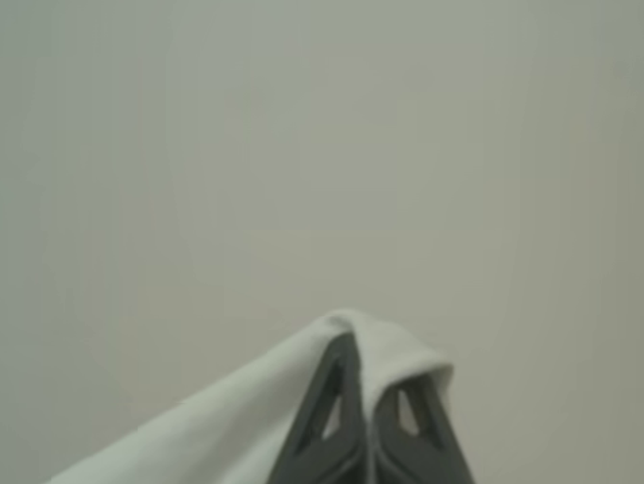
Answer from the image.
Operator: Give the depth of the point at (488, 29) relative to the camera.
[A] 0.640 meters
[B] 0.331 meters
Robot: B
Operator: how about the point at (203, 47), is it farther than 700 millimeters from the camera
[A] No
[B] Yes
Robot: A
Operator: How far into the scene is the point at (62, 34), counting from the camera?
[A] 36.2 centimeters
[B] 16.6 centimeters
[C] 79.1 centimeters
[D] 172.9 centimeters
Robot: A
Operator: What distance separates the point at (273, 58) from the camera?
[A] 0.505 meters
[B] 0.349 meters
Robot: B
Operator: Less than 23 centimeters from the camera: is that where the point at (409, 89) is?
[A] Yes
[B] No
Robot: B
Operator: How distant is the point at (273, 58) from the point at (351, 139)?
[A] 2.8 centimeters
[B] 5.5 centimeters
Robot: B
